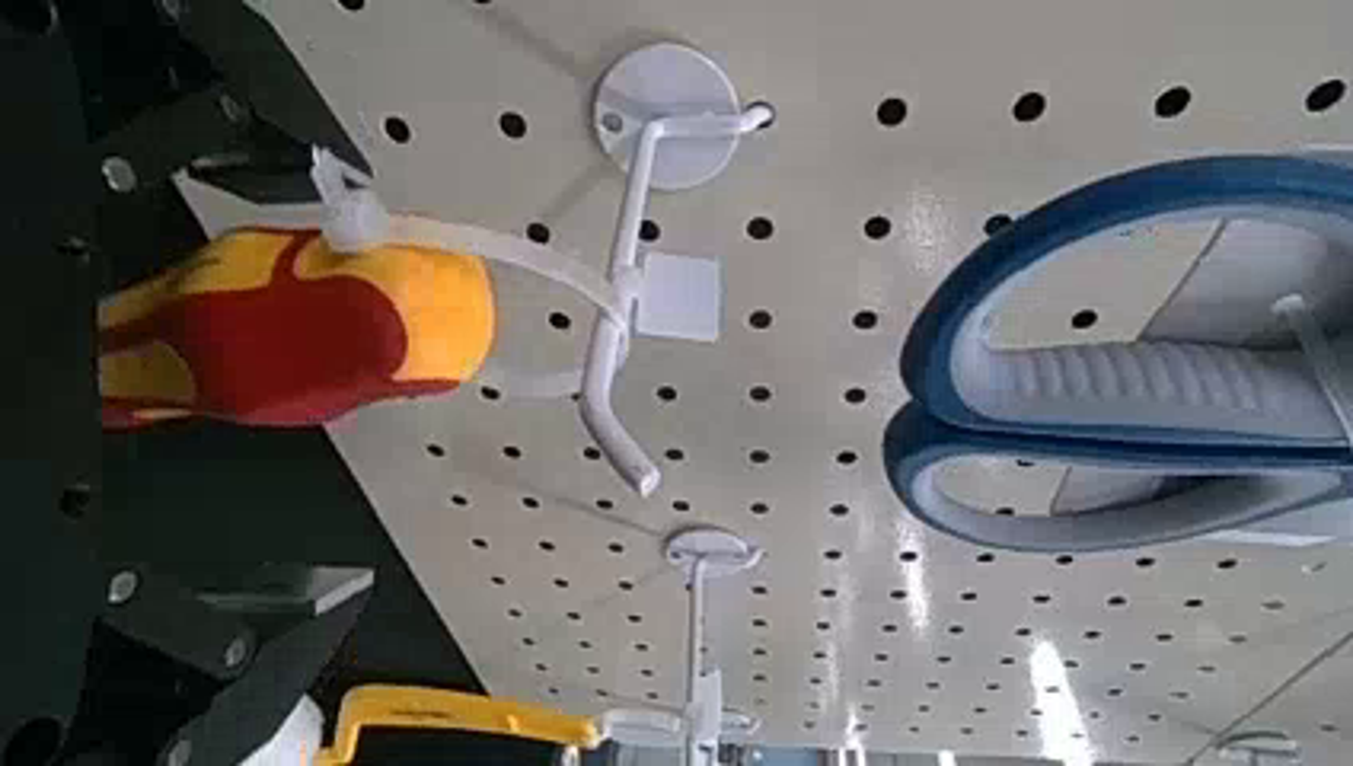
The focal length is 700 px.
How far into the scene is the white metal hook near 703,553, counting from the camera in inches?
10.7 inches

